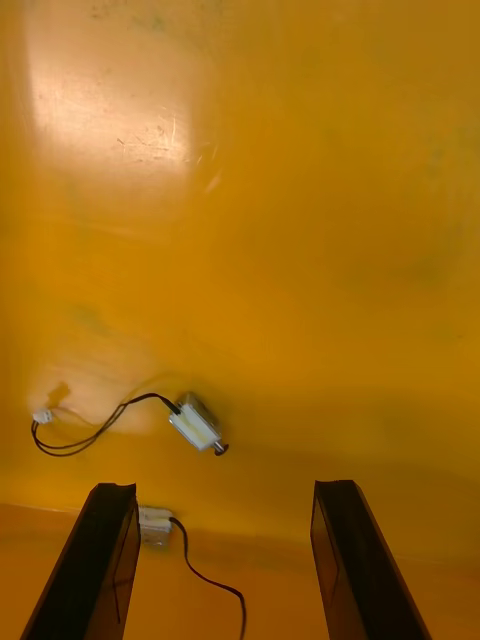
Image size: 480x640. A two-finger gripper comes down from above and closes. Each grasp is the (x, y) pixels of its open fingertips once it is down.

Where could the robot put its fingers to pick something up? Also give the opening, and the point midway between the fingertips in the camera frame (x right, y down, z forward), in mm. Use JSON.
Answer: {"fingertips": [[162, 438], [228, 396]], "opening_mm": 35, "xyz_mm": [-15, 44, 162]}

